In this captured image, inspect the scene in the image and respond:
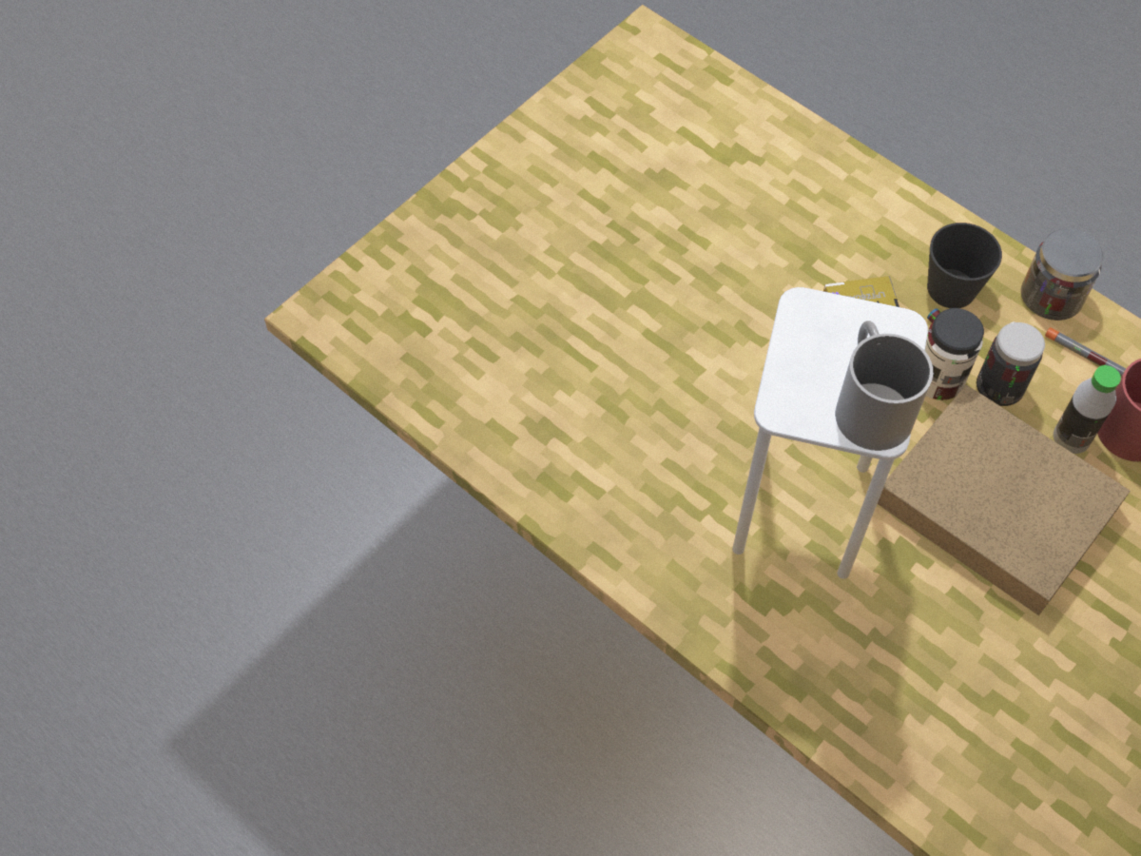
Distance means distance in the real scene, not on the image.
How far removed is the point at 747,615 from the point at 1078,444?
0.468 meters

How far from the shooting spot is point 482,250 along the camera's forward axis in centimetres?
201.3

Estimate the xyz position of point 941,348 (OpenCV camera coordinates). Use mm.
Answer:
(445, -95, 1809)

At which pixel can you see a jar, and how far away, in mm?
(953,351), 1802 mm

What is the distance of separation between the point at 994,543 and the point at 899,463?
14.4 centimetres

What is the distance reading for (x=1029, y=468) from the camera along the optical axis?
5.899ft

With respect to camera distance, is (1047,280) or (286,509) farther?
(286,509)

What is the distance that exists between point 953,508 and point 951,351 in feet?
0.619

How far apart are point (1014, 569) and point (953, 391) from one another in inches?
10.03

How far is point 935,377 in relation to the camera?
6.081 feet

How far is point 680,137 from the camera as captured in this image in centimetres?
211.4

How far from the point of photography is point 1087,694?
170.1 centimetres

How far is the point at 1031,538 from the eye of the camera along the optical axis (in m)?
1.751

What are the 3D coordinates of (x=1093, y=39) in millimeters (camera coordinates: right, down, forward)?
(1170, -868, 3372)

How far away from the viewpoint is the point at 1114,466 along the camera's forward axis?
1850 mm

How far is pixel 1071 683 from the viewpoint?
1708 millimetres

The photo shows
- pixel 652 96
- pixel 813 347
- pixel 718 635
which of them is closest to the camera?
pixel 813 347

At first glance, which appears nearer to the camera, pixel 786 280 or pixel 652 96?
pixel 786 280
